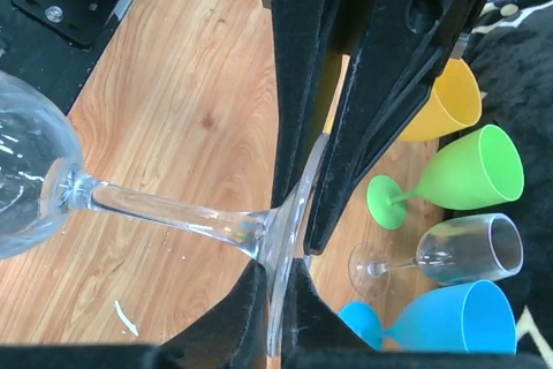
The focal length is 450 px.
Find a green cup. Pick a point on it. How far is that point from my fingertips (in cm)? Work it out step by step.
Where the fingertips would meet: pixel (279, 269), depth ≈ 14.9 cm
Green cup: pixel (477, 172), depth ≈ 45.0 cm
Forward = object depth − fingertip depth = 45.0 − 14.9 = 30.1 cm
Right of the fingertips ≈ 18.7 cm
Down from the fingertips ≈ -5.8 cm
Straight-line distance = √(forward² + right² + down²) = √(30.1² + 18.7² + (-5.8)²) = 35.9 cm
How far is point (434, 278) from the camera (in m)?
0.446
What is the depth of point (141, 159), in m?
0.410
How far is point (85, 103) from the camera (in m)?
0.392
